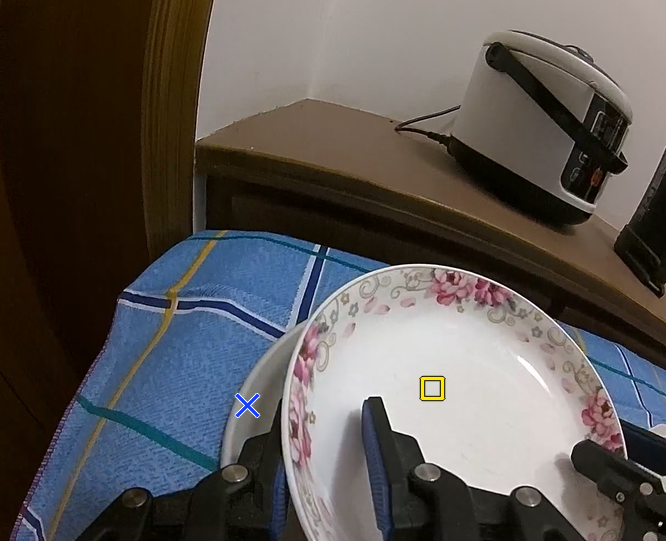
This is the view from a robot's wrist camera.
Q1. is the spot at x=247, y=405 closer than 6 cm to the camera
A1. No.

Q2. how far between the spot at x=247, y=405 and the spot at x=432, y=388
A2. 8.3 cm.

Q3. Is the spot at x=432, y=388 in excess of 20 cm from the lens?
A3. No.

